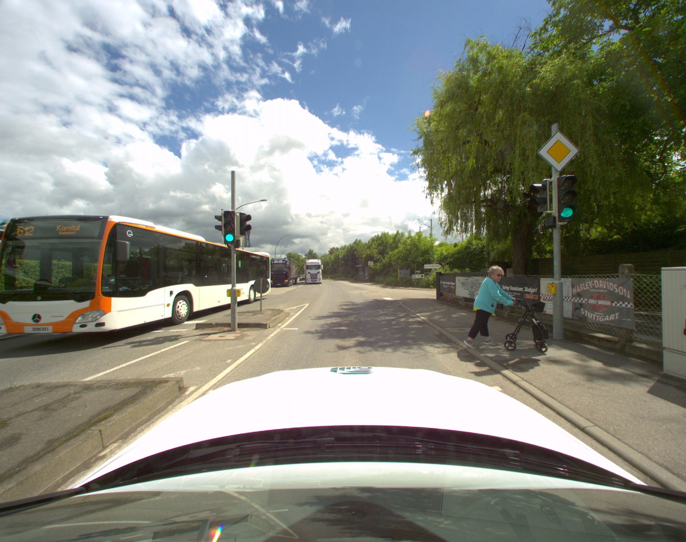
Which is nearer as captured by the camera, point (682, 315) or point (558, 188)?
point (682, 315)

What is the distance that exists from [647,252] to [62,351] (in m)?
20.4

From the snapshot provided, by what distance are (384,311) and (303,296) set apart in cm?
922

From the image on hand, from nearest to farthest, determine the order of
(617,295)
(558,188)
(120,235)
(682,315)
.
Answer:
(682,315) → (617,295) → (558,188) → (120,235)

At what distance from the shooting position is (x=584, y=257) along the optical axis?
45.1 feet

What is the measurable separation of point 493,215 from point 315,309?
12.1m

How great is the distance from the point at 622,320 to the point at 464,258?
2899cm

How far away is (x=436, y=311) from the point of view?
9260 millimetres

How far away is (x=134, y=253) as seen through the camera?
6.16m

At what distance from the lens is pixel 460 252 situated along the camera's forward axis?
32.5 m

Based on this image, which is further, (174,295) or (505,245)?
(505,245)

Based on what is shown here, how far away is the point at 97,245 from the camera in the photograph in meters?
6.07

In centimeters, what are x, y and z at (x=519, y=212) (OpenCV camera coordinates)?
(922, -300, 1380)

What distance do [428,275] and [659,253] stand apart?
19468mm

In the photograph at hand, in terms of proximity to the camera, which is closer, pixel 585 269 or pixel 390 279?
pixel 585 269

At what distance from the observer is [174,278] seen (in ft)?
27.4

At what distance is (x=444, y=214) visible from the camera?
1713 cm

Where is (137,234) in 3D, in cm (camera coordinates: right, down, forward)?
(-534, -88, 652)

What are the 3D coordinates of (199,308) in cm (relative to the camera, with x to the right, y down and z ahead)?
(-530, 138, 917)

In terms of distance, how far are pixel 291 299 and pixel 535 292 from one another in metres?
12.3

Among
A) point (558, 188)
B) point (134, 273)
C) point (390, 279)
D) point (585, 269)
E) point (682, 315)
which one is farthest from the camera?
point (390, 279)

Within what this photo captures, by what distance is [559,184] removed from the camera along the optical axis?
489 cm

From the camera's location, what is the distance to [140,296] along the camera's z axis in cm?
654
